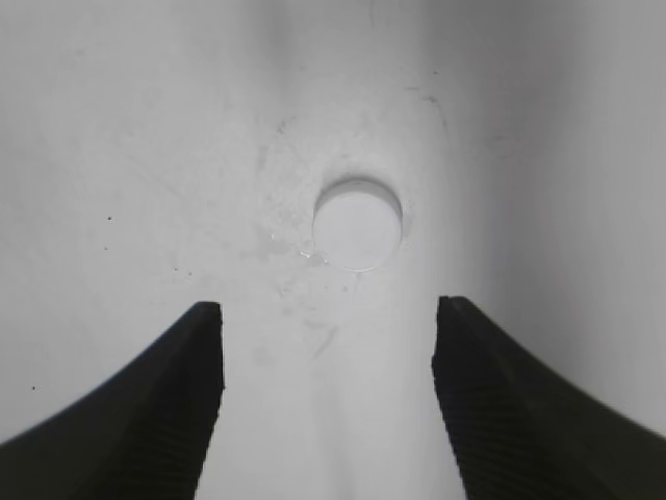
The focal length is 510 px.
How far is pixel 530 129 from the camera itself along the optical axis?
199 millimetres

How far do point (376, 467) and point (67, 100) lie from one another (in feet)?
0.788

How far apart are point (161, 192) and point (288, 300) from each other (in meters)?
0.076

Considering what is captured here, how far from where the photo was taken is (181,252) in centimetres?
23.9

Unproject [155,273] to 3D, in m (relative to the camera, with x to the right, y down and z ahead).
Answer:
(-0.086, 0.021, 0.245)

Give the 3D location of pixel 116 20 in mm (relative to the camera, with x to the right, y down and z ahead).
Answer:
(-84, -80, 197)

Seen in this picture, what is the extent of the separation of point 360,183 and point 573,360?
134 millimetres

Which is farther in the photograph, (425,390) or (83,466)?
(425,390)

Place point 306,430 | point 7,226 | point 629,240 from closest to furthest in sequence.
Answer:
point 629,240 → point 7,226 → point 306,430

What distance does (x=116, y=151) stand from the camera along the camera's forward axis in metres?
0.221

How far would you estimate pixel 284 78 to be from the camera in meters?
0.200

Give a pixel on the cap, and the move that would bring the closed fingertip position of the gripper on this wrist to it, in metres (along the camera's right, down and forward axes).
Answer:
(357, 225), offset (0.011, -0.028, 0.099)

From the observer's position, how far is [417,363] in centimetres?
25.3

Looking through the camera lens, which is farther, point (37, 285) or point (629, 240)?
point (37, 285)

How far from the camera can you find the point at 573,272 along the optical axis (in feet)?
0.734

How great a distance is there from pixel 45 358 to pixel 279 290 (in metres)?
0.138

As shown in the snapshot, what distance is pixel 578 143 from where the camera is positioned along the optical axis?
0.200 metres

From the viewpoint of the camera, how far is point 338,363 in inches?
10.14
